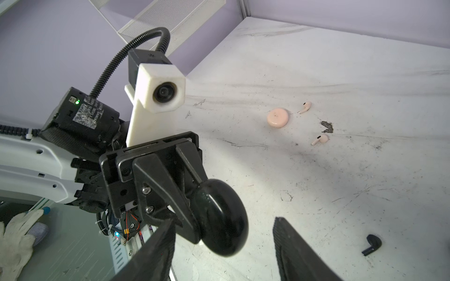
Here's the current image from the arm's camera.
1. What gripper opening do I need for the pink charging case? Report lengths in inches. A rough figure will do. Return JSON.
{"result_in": 2}
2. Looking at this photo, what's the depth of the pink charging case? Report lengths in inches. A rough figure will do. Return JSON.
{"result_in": 15}
